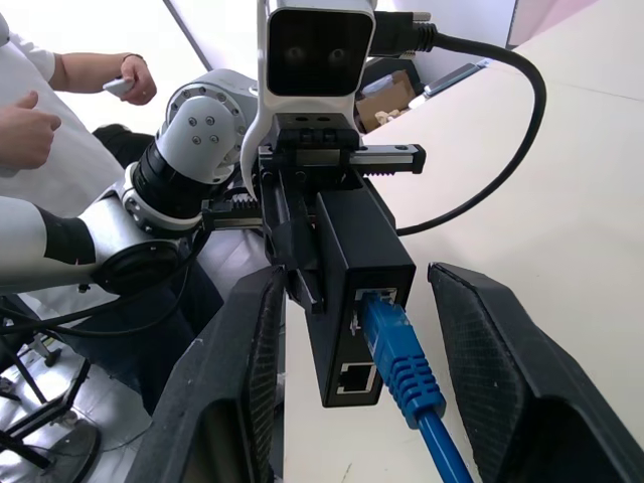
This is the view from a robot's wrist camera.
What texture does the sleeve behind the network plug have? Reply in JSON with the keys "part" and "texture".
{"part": "sleeve behind the network plug", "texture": "ribbed"}

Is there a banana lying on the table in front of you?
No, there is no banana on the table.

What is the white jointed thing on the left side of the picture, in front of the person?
It is a robot arm with black bands around it.

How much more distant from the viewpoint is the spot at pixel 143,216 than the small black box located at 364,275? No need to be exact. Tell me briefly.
The spot at pixel 143,216 is farther by 171 millimetres.

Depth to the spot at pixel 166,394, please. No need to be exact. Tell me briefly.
I'd estimate 60 millimetres.

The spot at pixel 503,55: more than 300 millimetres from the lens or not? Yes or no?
no

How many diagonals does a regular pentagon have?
A regular pentagon has five diagonals.

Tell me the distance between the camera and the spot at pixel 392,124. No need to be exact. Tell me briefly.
About 614 millimetres from the camera.

